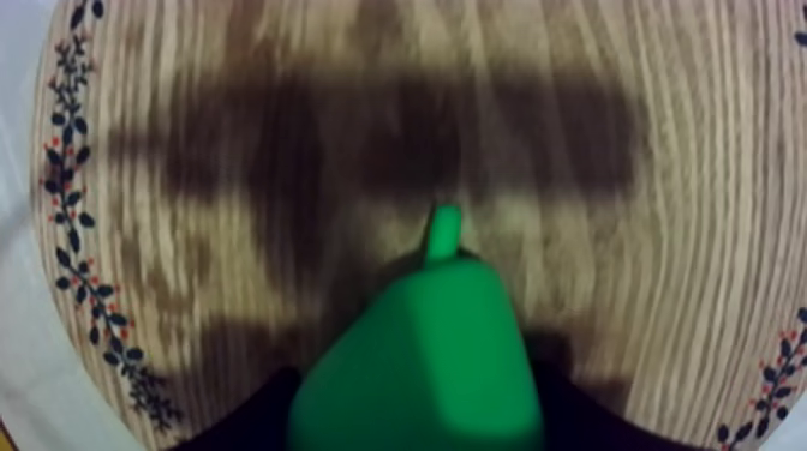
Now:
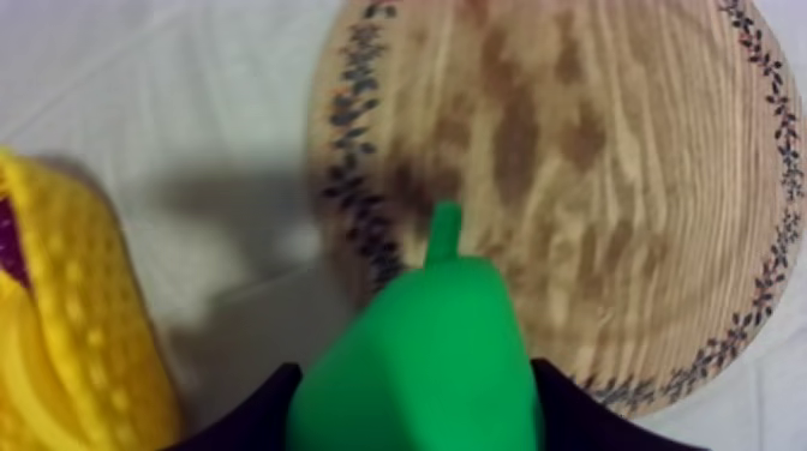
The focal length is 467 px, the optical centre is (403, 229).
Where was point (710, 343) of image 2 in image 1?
out of view
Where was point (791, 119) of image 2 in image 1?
out of view
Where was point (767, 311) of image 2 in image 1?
[780, 407]
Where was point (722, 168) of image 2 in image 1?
[715, 183]
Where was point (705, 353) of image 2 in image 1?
out of view
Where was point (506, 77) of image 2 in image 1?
[263, 66]
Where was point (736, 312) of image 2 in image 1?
[726, 418]
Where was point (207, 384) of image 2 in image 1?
out of view
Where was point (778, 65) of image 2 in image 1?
out of view
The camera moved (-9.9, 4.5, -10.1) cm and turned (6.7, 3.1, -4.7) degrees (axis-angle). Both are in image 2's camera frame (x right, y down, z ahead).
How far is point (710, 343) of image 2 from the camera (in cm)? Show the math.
In image 1: out of view, so can't triangulate
Estimated depth ≈ 23.3 cm
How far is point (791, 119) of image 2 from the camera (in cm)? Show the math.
In image 1: out of view, so can't triangulate
Estimated depth ≈ 21.9 cm
